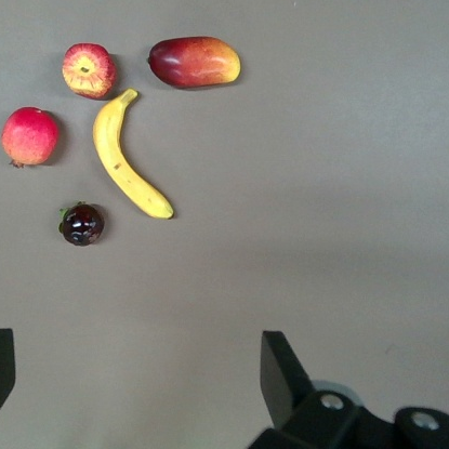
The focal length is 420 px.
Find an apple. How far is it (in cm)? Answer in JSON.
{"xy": [89, 69], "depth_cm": 54.9}
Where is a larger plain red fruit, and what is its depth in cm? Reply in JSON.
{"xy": [31, 132], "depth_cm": 55.6}
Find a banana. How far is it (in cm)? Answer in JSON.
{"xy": [144, 195], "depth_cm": 59.0}
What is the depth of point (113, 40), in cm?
59.7
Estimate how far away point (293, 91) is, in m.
0.59
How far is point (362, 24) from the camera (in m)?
0.57
